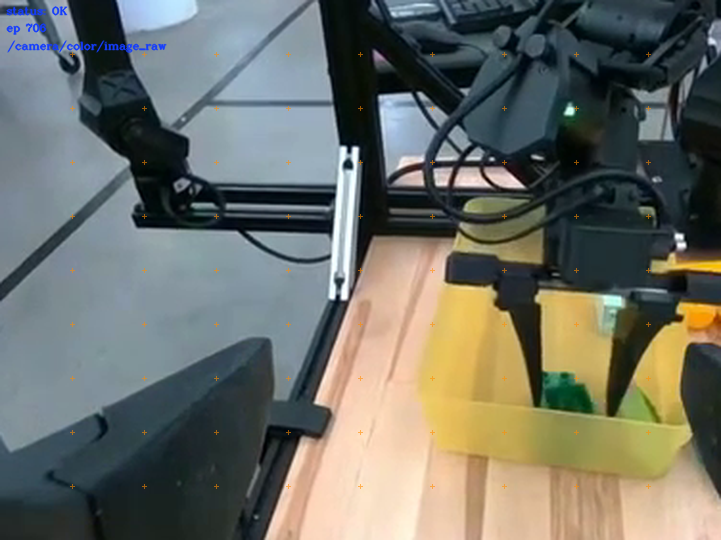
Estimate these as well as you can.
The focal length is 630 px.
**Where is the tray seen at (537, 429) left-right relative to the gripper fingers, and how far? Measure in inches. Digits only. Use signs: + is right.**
+2.6

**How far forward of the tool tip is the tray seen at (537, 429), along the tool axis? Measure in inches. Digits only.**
9.9

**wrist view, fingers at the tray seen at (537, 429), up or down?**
down

